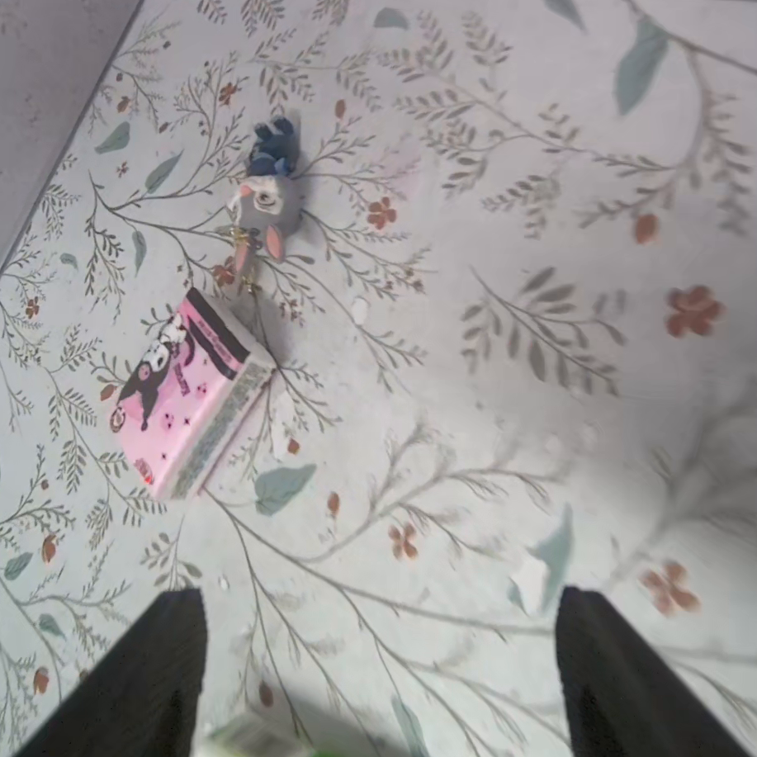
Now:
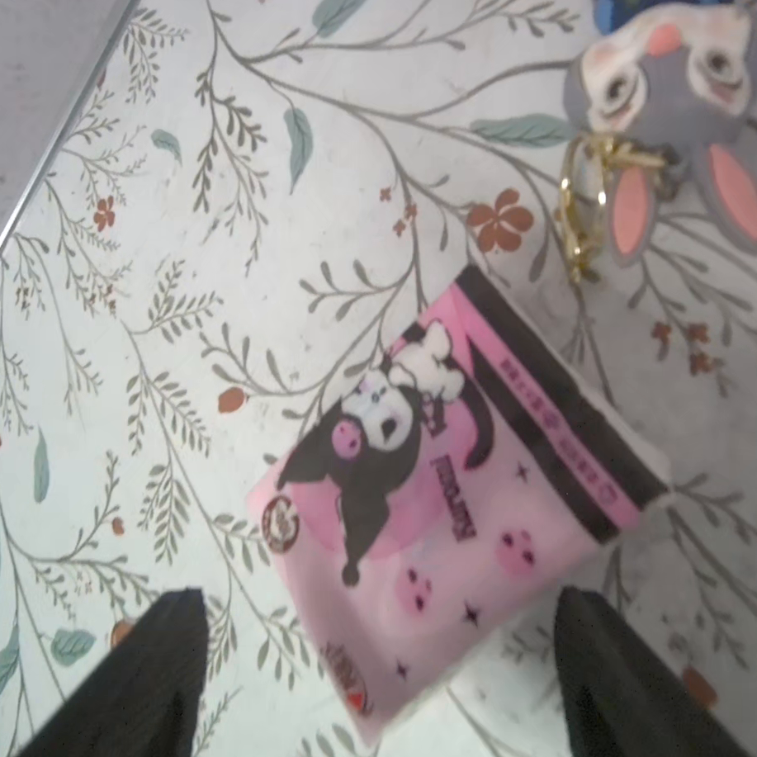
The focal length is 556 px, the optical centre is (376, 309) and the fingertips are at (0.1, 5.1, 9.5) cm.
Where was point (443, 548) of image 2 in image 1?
[176, 399]
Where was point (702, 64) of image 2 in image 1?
[257, 198]
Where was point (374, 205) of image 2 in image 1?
[174, 274]
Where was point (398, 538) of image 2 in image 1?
[161, 403]
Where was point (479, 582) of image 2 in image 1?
[189, 407]
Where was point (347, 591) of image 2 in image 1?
[144, 434]
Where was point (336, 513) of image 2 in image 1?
[139, 404]
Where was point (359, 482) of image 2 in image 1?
[148, 387]
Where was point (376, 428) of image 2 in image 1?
[155, 363]
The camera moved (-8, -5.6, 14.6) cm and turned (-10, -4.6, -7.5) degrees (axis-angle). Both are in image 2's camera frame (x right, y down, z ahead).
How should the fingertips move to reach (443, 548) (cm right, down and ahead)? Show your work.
Same point in image 1: (176, 399)
Lens distortion: small
Corrected for the turn = (176, 399) rotated by (10, 4.6, 7.5) degrees = (223, 277)
Shift in y = 277 - 548 = -271 px
Pixels from centre = 277 - 309 = -32 px
Depth = (focal length · move down - pixels from centre · move ahead) / shift = (556 · (-5.6) - (-32) · 14.6) / (-271) = (-3113.6 - (-467.2)) / (-271) = -2646.4 / (-271) = 9.8 cm
Right of the camera ≈ 1.2 cm
Down from the camera ≈ 3.9 cm
Offset = (right, down, depth) - fingertips = (1.2, 3.9, 9.8) - (0.1, 5.1, 9.5) = (1.1, -1.2, 0.3) cm
Between the fingers? maybe
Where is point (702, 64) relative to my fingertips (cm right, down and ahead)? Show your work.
Same point in image 1: (257, 198)
Lens distortion: small
Corrected for the turn = (257, 198) rotated by (10, 4.6, 7.5) degrees = (320, 82)
Shift in x = 320 - 702 = -382 px
Pixels from centre = 320 - 376 = -56 px
Depth = (focal length · move right - pixels from centre · move ahead) / shift = (556 · (-8) - (-56) · 14.6) / (-382) = (-4448 - (-817.6)) / (-382) = -3630.4 / (-382) = 9.5 cm
Right of the camera ≈ 5.6 cm
Down from the camera ≈ -3.9 cm
Offset = (right, down, depth) - fingertips = (5.6, -3.9, 9.5) - (0.1, 5.1, 9.5) = (5.5, -9.0, 0.0) cm
Between the fingers? no
